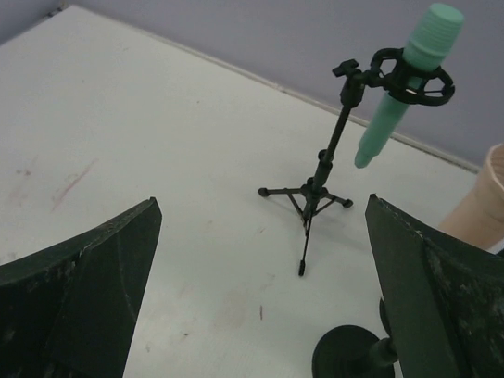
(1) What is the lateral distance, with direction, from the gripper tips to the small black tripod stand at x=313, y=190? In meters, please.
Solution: Close to 0.06 meters right.
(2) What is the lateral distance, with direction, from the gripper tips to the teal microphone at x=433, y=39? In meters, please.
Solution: Close to 0.16 meters right.
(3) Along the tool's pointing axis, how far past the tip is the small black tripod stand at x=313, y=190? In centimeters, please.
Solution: The small black tripod stand at x=313, y=190 is 22 centimeters ahead.
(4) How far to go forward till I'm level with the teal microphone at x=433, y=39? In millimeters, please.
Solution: Estimated 238 millimeters.
